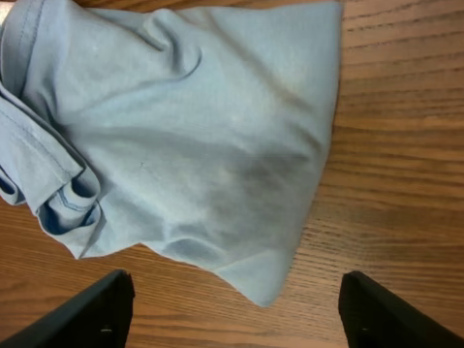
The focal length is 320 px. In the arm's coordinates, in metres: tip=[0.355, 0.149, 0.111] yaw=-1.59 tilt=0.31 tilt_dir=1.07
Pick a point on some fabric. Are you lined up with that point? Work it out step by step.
Fabric: pixel (153, 129)
Where the gripper would land: (285, 178)
Offset right in the picture ≈ -0.087 m
Offset up in the picture ≈ 0.028 m
Picture right, in the arm's axes = (cos(yaw), sin(yaw)) = (cos(-1.59), sin(-1.59)) = (-0.019, -1.000)
Picture up, in the arm's axes = (-sin(yaw), cos(yaw)) = (1.000, -0.019)
Move = offset right × picture right + offset up × picture up = -0.087 × (-0.019, -1.000) + 0.028 × (1.000, -0.019) = (0.030, 0.086) m
Target = tip + move = (0.355, 0.149) + (0.030, 0.086) = (0.385, 0.235) m
Length of the move = √(0.030² + 0.086²) = 0.091 m
Lined up (within 0.02 m)? 0.091 ≥ 0.02, so no
